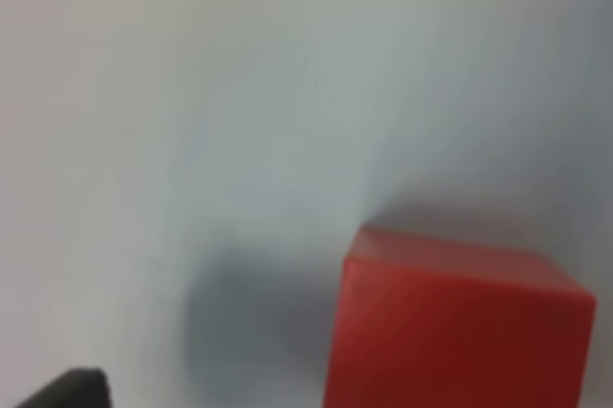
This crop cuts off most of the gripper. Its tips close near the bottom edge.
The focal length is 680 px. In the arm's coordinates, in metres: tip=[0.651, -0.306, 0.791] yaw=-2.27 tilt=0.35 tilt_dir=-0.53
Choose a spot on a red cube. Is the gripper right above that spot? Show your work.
Red cube: pixel (455, 368)
Spot straight below the gripper: (369, 392)
Offset right in the picture ≈ 0.013 m
Offset up in the picture ≈ 0.007 m
Picture right, in the arm's axes = (cos(yaw), sin(yaw)) = (cos(-2.27), sin(-2.27)) = (-0.644, -0.765)
Picture up, in the arm's axes = (-sin(yaw), cos(yaw)) = (0.765, -0.644)
Move = offset right × picture right + offset up × picture up = 0.013 × (-0.644, -0.765) + 0.007 × (0.765, -0.644) = (-0.003, -0.014) m
Goal = tip + move = (0.651, -0.306) + (-0.003, -0.014) = (0.648, -0.320) m
Distance to move = √((-0.003)² + (-0.014)²) = 0.014 m
Lined up (within 0.02 m)? 0.014 < 0.02, so yes
